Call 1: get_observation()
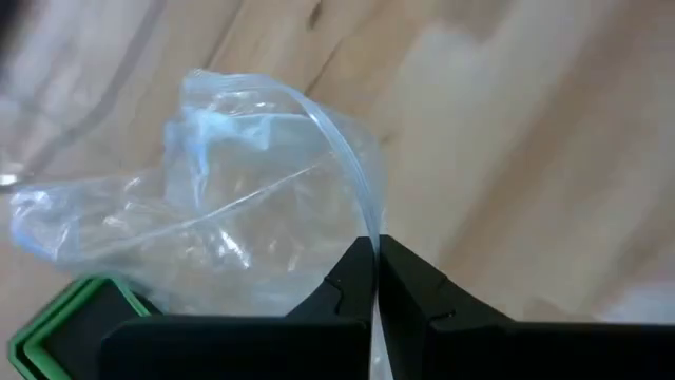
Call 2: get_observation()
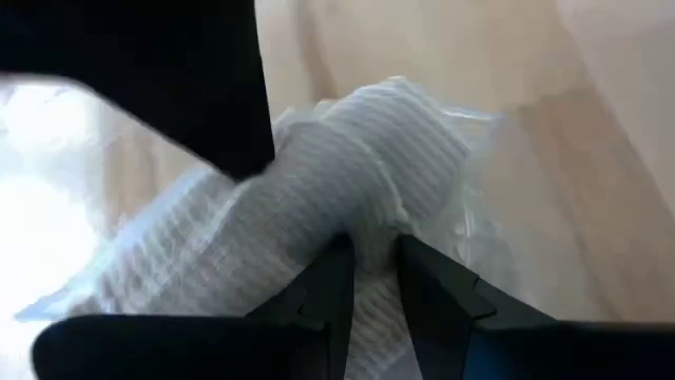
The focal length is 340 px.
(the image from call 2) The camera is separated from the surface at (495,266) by 112 millimetres.
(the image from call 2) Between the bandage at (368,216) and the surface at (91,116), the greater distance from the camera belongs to the surface at (91,116).
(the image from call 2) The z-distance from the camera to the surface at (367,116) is 104 millimetres.
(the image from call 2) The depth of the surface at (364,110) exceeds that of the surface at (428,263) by 21 millimetres.
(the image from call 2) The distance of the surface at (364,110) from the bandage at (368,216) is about 33 millimetres.
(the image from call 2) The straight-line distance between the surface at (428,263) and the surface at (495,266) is 41 millimetres.
